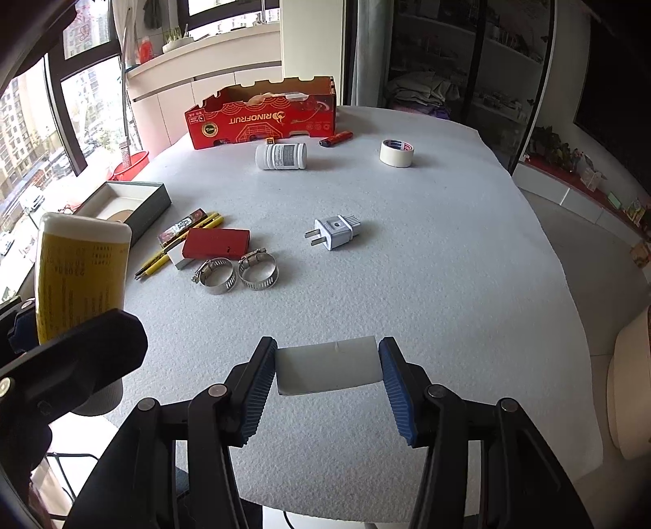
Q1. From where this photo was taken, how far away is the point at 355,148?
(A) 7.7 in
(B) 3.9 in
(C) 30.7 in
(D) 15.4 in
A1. (D)

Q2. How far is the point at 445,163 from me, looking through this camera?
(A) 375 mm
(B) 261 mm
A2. (A)

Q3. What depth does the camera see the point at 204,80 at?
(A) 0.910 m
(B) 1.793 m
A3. (A)

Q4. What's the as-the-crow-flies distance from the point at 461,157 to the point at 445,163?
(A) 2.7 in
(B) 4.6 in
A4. (A)

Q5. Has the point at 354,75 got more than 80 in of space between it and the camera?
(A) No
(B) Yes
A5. (A)

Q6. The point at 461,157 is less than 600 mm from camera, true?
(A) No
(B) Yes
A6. (B)

